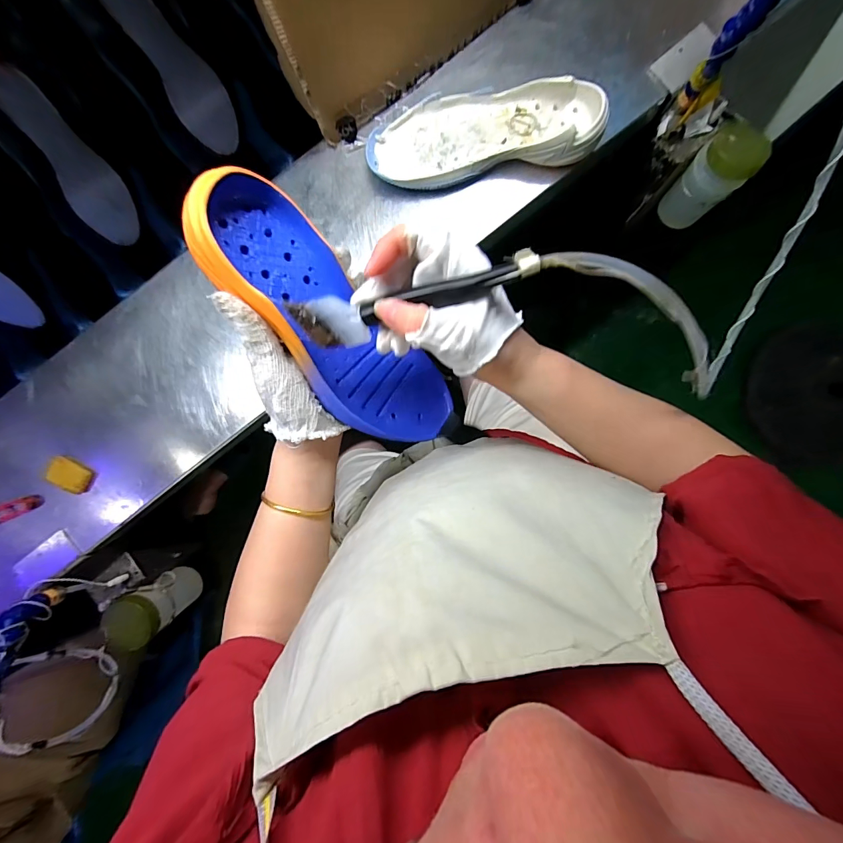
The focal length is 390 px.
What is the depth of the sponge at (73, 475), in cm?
50.9
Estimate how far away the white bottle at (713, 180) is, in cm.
57.7
